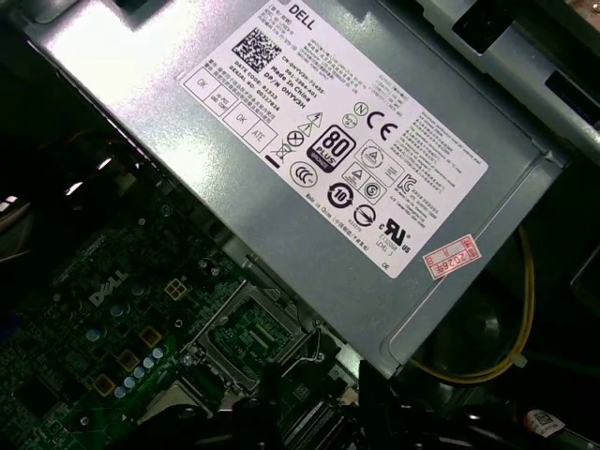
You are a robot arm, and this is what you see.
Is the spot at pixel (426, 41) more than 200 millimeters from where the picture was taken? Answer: no
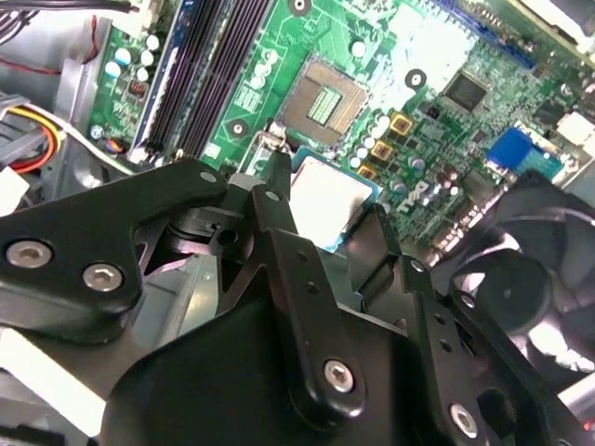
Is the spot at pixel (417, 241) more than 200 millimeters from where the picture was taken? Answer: yes
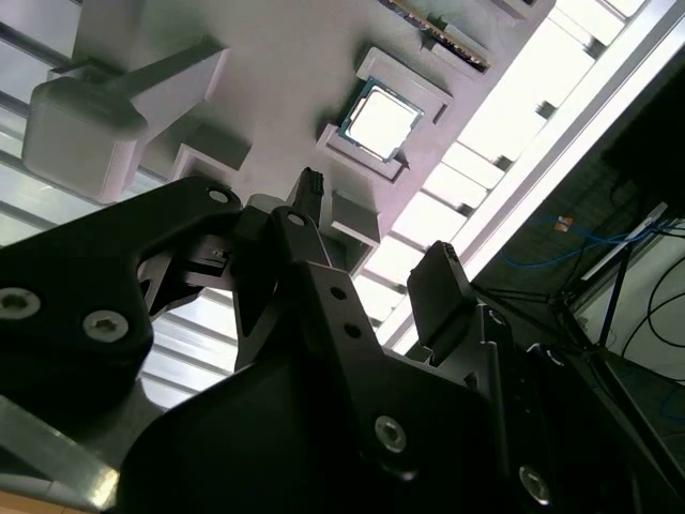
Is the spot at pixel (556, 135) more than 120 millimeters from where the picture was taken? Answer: yes
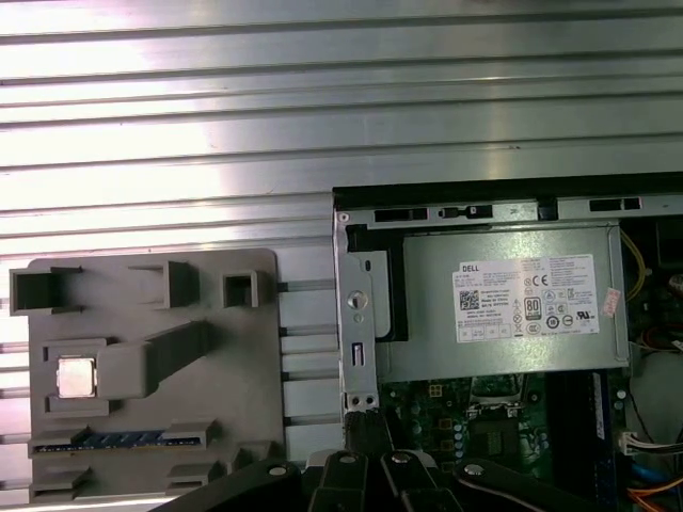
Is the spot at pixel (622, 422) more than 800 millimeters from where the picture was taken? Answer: no
